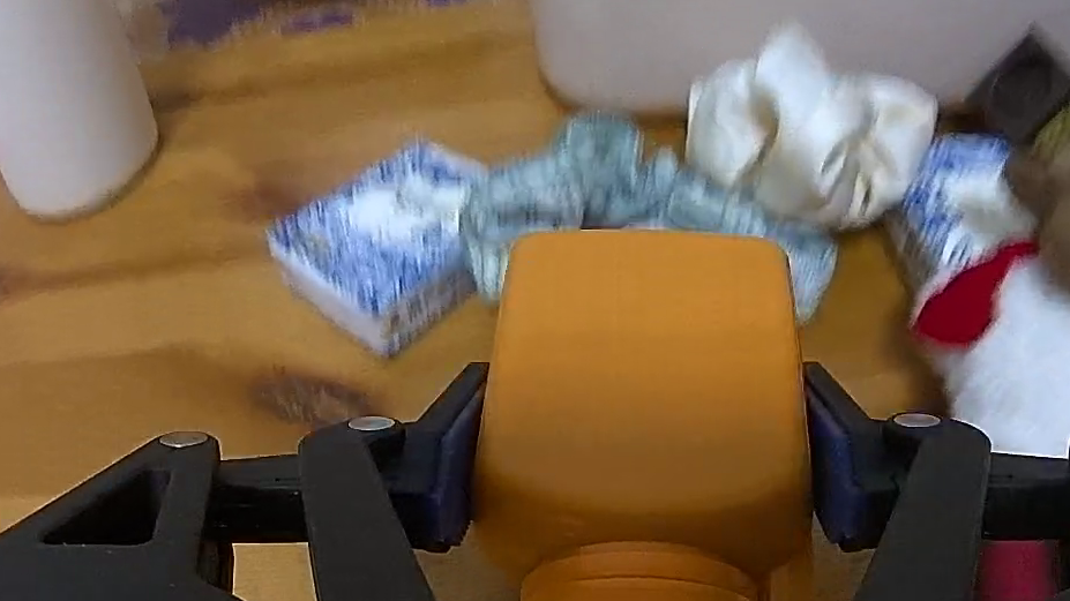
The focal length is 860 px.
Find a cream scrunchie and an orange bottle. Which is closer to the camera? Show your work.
Cream scrunchie: pixel (810, 126), depth ≈ 20.1 cm
Orange bottle: pixel (643, 391), depth ≈ 11.8 cm
Depths: 11.8 < 20.1
Closer to the camera: orange bottle
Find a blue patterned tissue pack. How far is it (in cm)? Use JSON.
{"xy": [372, 253], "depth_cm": 22.3}
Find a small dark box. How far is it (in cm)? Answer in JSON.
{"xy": [1030, 85], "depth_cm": 25.8}
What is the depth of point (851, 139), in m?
0.20
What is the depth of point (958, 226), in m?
0.23
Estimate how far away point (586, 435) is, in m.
0.11
